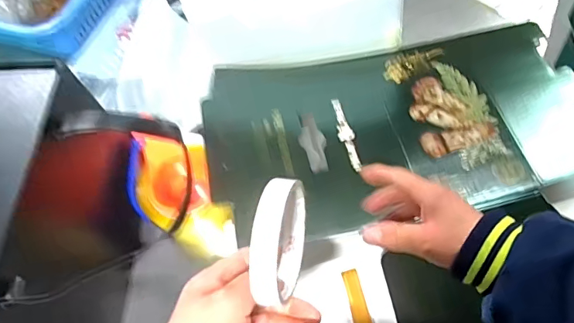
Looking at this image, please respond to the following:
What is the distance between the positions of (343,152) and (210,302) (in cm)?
36.1

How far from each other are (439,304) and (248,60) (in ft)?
1.438

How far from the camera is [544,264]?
29.1 cm

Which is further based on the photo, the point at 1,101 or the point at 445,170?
the point at 445,170

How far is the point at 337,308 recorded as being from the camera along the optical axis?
0.531 m

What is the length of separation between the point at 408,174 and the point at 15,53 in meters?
0.719

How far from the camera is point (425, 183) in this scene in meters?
0.382

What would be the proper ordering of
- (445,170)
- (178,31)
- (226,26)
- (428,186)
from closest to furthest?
1. (428,186)
2. (445,170)
3. (226,26)
4. (178,31)

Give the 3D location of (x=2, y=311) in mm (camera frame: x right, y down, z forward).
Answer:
(-221, 121, 418)

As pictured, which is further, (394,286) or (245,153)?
(245,153)

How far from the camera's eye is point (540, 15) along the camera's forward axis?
2.379 ft

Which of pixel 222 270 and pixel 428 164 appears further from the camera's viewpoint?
pixel 428 164

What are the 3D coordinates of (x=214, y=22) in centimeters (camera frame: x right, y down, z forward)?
(-9.4, -19.3, 68.8)

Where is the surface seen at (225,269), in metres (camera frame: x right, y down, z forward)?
(-0.040, 0.075, 0.333)

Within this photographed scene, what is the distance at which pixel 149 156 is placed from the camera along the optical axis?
0.619 m

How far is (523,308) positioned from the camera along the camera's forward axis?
295mm

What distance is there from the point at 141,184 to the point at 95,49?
314 mm

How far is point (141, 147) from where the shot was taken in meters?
0.620

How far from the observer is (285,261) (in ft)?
1.164

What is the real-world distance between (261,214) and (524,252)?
0.622 feet

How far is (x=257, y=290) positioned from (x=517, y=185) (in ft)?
1.358

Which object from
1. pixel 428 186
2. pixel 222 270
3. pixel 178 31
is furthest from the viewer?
pixel 178 31

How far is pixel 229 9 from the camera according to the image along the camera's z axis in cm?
68.6
